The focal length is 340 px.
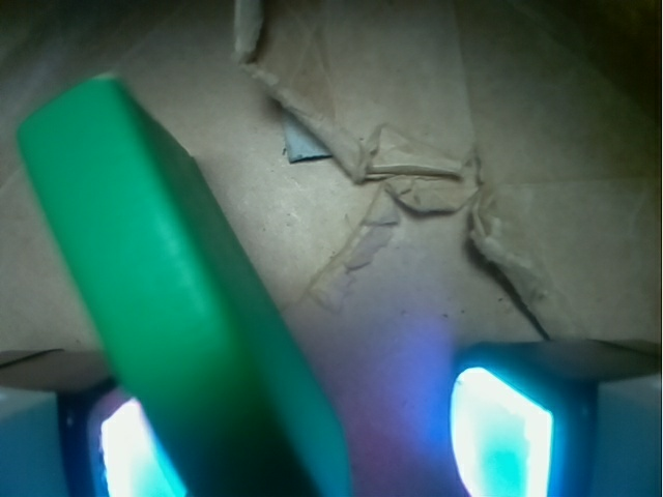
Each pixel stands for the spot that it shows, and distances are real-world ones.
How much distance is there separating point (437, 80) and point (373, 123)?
0.017 metres

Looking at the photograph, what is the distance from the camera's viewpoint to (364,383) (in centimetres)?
6.3

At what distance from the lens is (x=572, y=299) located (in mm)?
63

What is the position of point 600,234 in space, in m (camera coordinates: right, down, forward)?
(0.057, -0.004, 0.064)

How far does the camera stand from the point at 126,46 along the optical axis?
0.072 meters

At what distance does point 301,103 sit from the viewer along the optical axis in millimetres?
64

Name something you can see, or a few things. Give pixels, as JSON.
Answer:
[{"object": "green block", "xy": [177, 300]}]

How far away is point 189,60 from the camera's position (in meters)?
0.072

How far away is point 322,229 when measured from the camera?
67 mm

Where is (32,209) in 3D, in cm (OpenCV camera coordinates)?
(-6.1, -0.9, 6.9)

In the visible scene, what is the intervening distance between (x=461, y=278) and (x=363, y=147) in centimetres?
3.2

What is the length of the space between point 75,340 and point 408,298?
6.7cm

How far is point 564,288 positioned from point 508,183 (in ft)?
0.075

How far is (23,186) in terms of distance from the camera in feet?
0.228

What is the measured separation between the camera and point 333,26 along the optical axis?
71 mm
